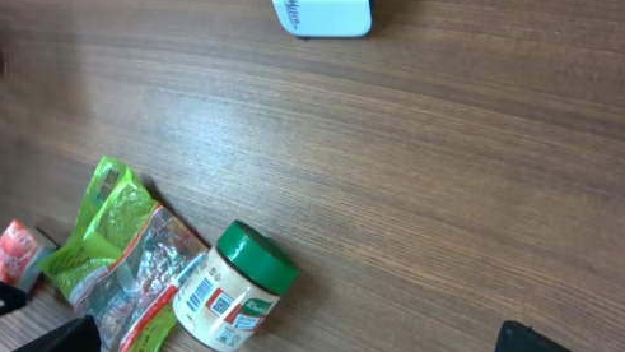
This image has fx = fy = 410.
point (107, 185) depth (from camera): 0.410 metres
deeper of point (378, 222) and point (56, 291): point (56, 291)
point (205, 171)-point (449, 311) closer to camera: point (449, 311)
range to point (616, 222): 0.297 metres
